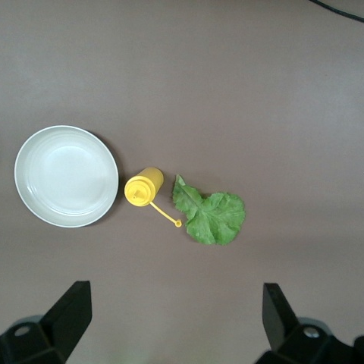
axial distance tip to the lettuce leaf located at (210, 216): 16 inches.
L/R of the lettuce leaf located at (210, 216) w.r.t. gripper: Right.
